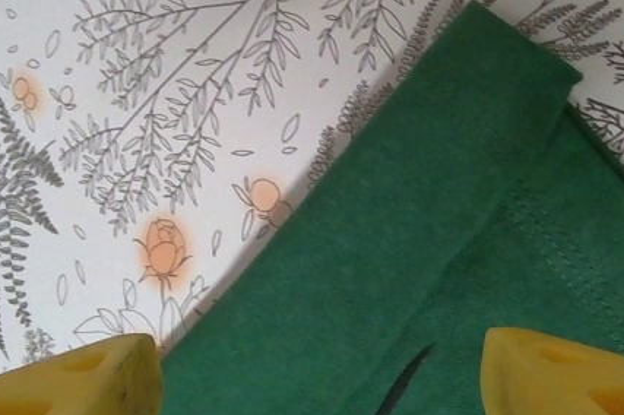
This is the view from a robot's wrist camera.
(1) How would you describe where the green cloth at (477, 212) is, relative to the fingers, on all three gripper axes?
Solution: Right: 3.7 cm / up: 0.1 cm / forward: 4.3 cm
